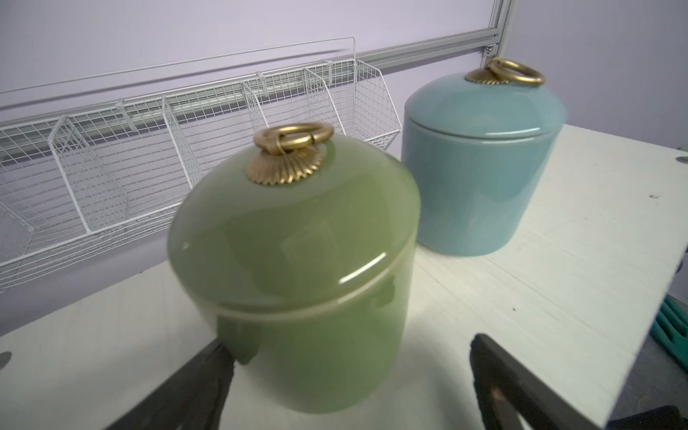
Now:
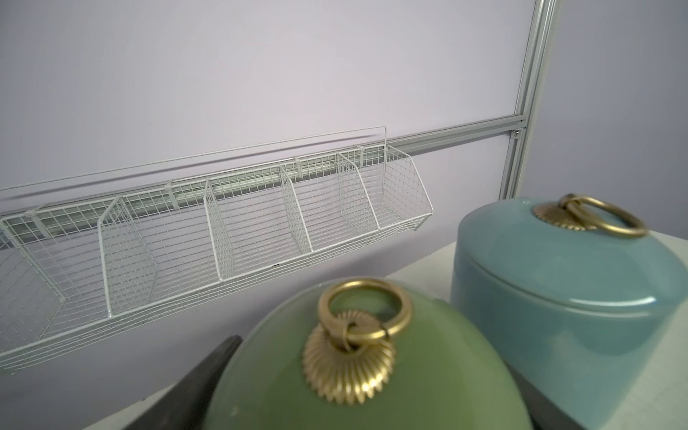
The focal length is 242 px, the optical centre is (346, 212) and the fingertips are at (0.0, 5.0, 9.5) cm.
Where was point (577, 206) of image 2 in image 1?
[497, 64]
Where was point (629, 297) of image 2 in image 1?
[524, 127]
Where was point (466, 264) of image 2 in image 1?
[411, 133]
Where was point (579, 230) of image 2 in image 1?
[495, 84]
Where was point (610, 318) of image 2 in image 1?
[509, 144]
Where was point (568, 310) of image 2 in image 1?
[481, 143]
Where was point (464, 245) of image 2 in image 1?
[410, 114]
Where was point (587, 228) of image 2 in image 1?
[501, 82]
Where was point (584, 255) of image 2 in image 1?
[496, 101]
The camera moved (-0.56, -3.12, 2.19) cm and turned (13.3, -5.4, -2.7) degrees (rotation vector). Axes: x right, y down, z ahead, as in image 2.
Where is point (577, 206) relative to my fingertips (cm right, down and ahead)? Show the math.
Match in image 1: (497, 64)
Lens distortion: small, but non-square pixels can throw off triangulation
Depth ≈ 9.5 cm
Right of the camera = (x - centre x) × depth / focal length = (577 - 346) × 9.5 / 242 = 9.1 cm
Down from the camera = (y - centre y) × depth / focal length = (206 - 212) × 9.5 / 242 = -0.2 cm
Offset = (right, down, depth) - fingertips = (9.1, -0.2, 9.5) - (0.0, 5.0, 9.5) = (9.1, -5.2, 0.0) cm
Between the fingers? no
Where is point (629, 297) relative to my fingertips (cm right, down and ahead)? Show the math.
Match in image 1: (524, 127)
Lens distortion: small, but non-square pixels can throw off triangulation
Depth ≈ 7.6 cm
Right of the camera ≈ 9.0 cm
Down from the camera ≈ 2.5 cm
Offset = (right, down, depth) - fingertips = (9.0, 2.5, 7.6) - (0.0, 5.0, 9.5) = (9.0, -2.5, -1.9) cm
Between the fingers? no
